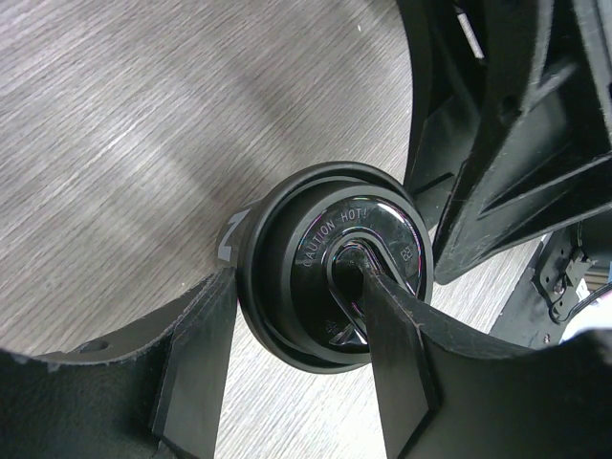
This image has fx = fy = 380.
As far as I can tell, the point at [199, 385] is 0.10 m from the camera.
The scene depth at the point at [397, 300] is 0.11 m.
The point at [24, 139] appears at a camera distance of 0.18 m.
The distance separating the point at [397, 300] and the point at [437, 424] is roughly 0.04 m.
